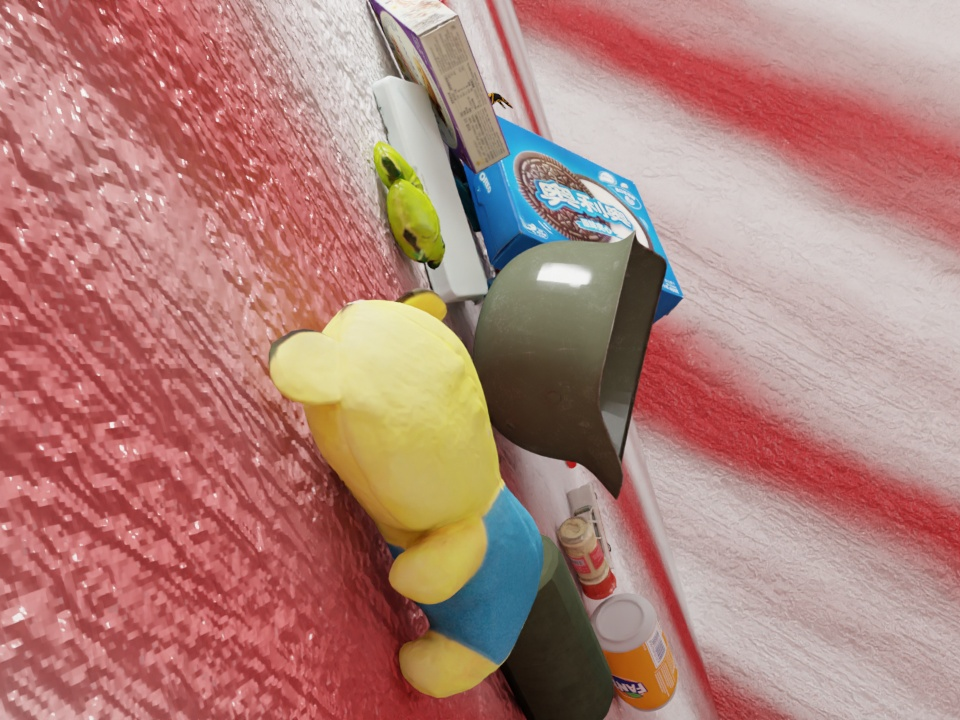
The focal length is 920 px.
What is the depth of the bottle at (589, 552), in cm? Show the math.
Edges: (568, 518), (605, 598)
Actual span ≈ 10.1 cm
Span in the image = √((605 − 568)² + (598 − 518)²) = 88 px
Distance = focal length × actual span / span in the image = 920 × 10.1 / 88 = 105.6 cm
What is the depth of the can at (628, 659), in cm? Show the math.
Edges: (617, 593), (657, 710)
Actual span ≈ 14.5 cm
Span in the image = √((657 − 617)² + (710 − 593)²) = 124 px
Distance = focal length × actual span / span in the image = 920 × 14.5 / 124 = 107.6 cm
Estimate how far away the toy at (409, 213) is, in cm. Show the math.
Edges: (392, 147), (427, 267)
Actual span ≈ 9.6 cm
Span in the image = √((427 − 392)² + (267 − 147)²) = 125 px
Distance = focal length × actual span / span in the image = 920 × 9.6 / 125 = 70.7 cm
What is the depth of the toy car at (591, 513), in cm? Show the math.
Edges: (587, 483), (609, 562)
Actual span ≈ 10.2 cm
Span in the image = √((609 − 587)² + (562 − 483)²) = 82 px
Distance = focal length × actual span / span in the image = 920 × 10.2 / 82 = 114.4 cm
